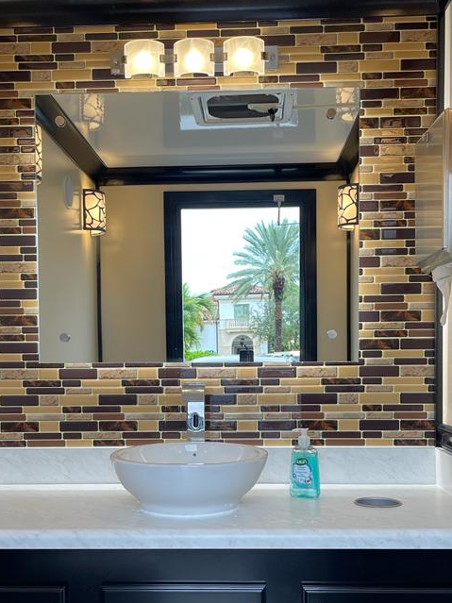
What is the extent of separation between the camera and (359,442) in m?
2.45

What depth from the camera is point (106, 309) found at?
8.13 feet

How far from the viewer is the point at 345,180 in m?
2.48

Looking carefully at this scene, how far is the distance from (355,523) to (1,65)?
1.89m

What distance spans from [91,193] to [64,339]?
50 cm

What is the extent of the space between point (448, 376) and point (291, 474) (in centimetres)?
60

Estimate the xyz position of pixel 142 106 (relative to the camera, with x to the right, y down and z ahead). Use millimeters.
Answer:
(-282, -656, 2538)

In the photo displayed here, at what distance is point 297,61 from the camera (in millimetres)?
2536

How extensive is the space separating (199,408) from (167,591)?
2.24ft

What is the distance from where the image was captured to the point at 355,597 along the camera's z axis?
1.84 metres

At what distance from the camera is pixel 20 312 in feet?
8.24

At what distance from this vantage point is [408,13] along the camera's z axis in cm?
251

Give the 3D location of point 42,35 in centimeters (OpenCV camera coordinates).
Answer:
(-62, -90, 256)

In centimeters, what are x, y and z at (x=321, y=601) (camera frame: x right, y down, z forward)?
(25, 78, 185)

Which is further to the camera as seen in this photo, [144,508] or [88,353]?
[88,353]

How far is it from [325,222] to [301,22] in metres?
0.67

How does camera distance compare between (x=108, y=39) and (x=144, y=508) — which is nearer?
(x=144, y=508)

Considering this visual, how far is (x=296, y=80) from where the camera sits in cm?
253

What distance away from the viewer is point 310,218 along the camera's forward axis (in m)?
2.48

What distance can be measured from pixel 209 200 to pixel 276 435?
2.71ft

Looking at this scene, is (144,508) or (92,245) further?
(92,245)
